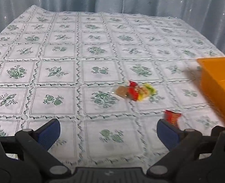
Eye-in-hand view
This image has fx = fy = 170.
If I'm looking through this camera, how far away is the table at 58,53? In inches, please.
Answer:
16.8 inches
Need depth of pixel 93,43 from the camera. In inches, please.
Answer:
19.5 inches
Depth to pixel 37,21, please. In inches, please.
Answer:
23.0 inches
How far away does pixel 223,14 sit from the point where this was shot? In inches, please.
Answer:
31.8 inches
